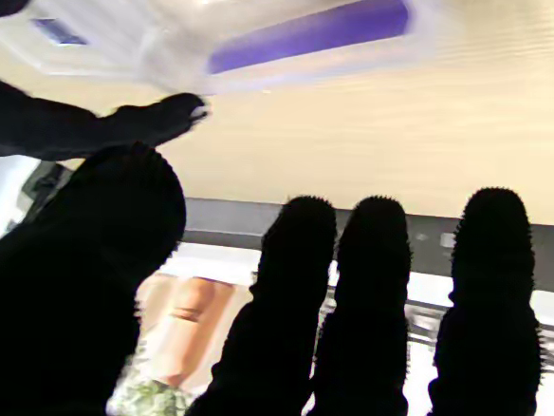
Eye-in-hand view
Q: I'm trying to figure out if the point at (128, 33) or the point at (175, 373) is closer to the camera. Which?
A: Closer: the point at (128, 33)
Q: What's the distance to the point at (552, 187) from the camera position?
A: 409 mm.
Q: The point at (450, 10) or the point at (148, 37), farther from camera?
A: The point at (148, 37) is farther.
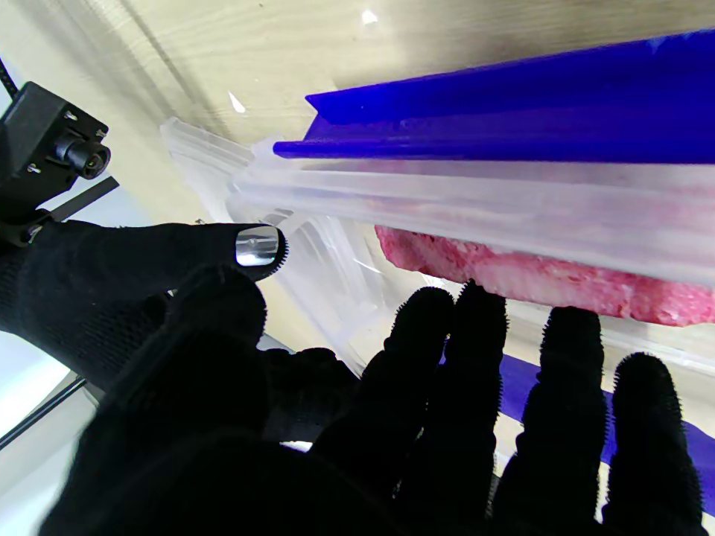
Q: I'm trying to figure out if the point at (243, 136) or the point at (192, 256) is closer to the camera. Which?
A: Closer: the point at (192, 256)
Q: What's the distance to the point at (291, 77) from the camera position?
A: 185 mm.
Q: The point at (219, 30) or the point at (426, 34), farther from camera?
A: The point at (219, 30) is farther.
